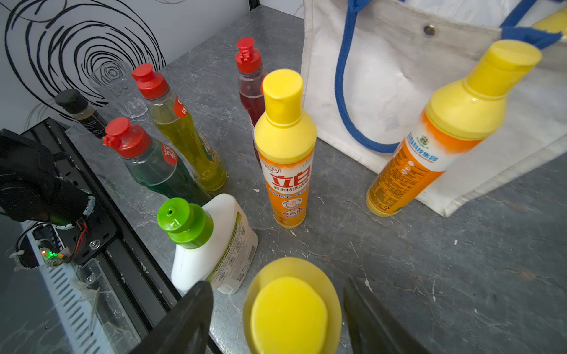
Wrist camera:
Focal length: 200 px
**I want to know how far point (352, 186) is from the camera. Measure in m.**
It's roughly 0.355 m from the lens.

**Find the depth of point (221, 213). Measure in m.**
About 0.186 m.

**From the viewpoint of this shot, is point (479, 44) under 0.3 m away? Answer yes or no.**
Yes

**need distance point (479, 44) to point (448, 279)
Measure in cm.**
Approximately 27.1 cm.

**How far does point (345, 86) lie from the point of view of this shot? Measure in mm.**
I'd say 313 mm.

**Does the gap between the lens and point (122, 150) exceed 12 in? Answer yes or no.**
No

